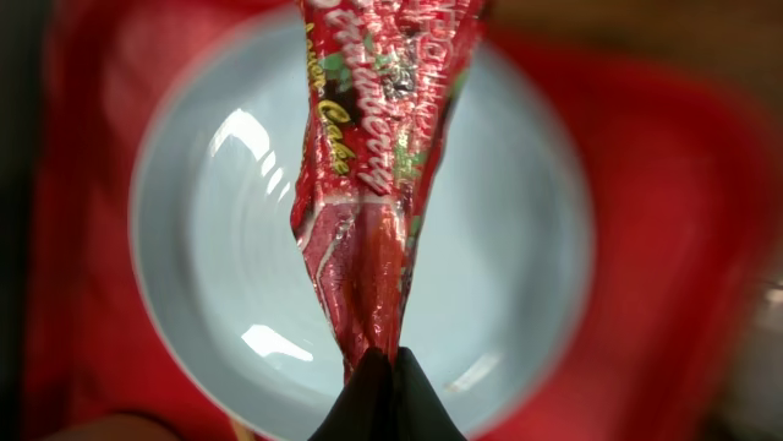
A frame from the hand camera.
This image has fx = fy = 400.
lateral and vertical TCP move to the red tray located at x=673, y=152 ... Right 4 inches, then up 1 inch
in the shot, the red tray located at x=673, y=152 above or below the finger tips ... Above
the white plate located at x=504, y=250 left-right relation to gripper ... Right
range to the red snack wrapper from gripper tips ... 3 inches
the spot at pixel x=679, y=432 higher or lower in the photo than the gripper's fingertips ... Lower
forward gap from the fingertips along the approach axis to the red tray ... 3 inches
